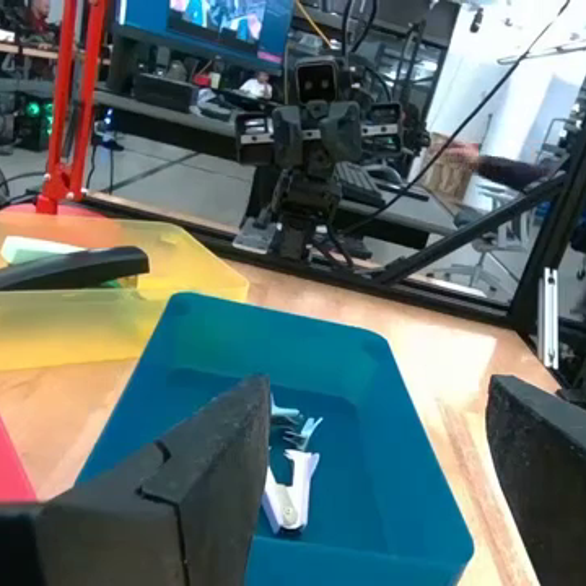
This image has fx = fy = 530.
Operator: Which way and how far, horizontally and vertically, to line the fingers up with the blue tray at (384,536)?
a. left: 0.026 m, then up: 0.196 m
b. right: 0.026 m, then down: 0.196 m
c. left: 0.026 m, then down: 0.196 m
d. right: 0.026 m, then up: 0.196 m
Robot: b. right: 0.026 m, then down: 0.196 m
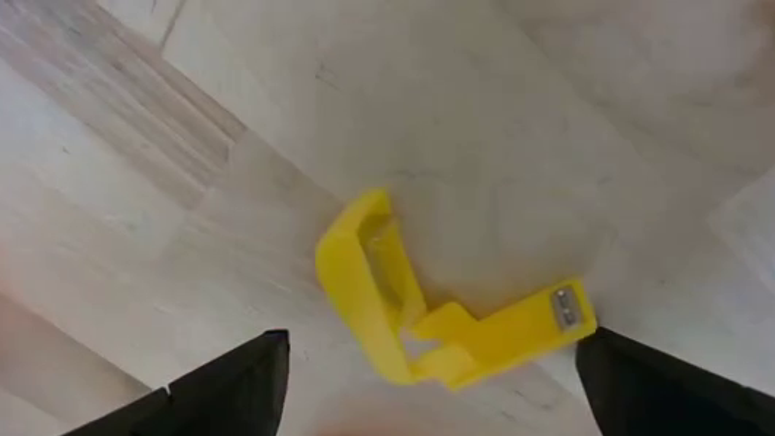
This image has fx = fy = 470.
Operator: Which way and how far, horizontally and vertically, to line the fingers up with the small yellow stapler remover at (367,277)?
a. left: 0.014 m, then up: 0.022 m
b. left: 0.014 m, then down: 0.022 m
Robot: a. left: 0.014 m, then up: 0.022 m
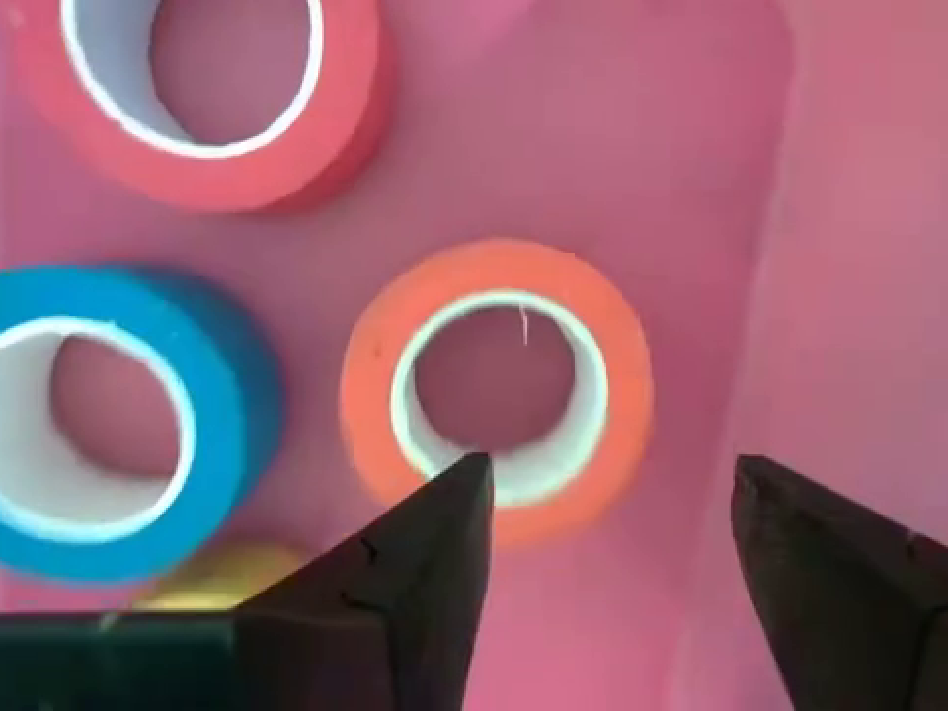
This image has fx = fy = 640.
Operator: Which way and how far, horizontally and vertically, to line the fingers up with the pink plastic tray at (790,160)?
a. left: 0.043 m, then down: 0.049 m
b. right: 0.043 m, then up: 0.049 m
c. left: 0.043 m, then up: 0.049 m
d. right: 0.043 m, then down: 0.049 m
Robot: b. right: 0.043 m, then up: 0.049 m
